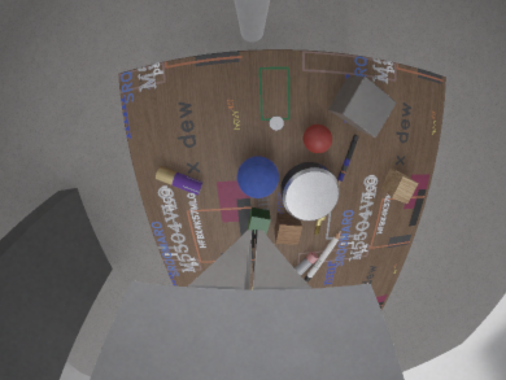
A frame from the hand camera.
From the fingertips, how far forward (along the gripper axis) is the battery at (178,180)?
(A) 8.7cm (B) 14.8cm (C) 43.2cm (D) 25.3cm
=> B
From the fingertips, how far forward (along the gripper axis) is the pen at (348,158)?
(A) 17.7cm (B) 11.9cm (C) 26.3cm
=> A
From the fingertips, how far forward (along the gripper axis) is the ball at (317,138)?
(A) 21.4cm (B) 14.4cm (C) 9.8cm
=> B
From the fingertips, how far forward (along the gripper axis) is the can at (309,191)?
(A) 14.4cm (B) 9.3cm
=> A
